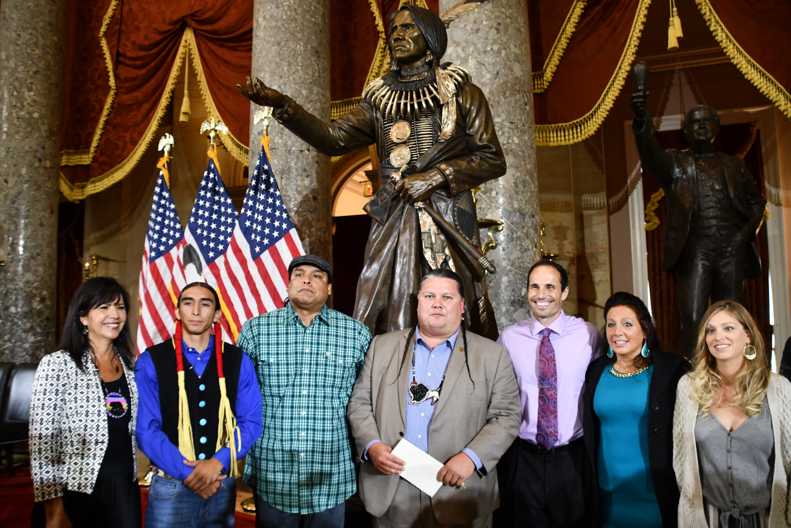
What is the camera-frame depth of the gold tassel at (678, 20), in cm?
512.9
